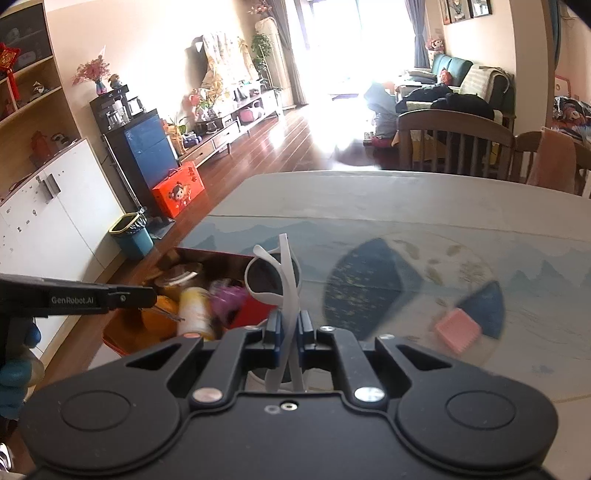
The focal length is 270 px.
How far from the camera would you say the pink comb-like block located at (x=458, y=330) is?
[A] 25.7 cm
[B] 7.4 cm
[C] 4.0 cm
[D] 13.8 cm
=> [A] 25.7 cm
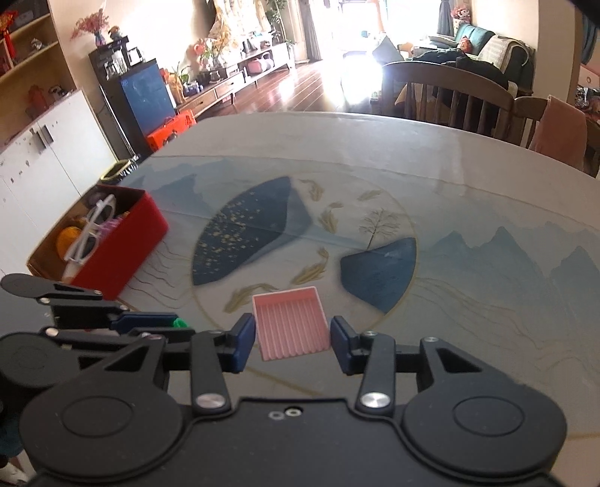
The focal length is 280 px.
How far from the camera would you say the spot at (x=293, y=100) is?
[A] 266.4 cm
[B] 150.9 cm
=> [A] 266.4 cm
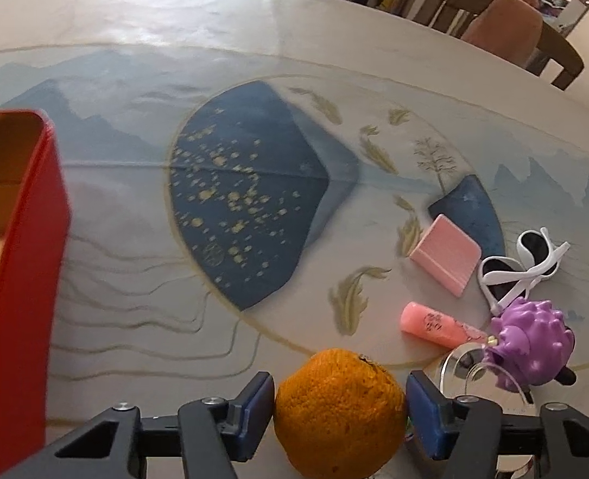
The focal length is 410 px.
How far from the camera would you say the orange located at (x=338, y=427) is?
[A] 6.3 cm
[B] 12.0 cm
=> [B] 12.0 cm
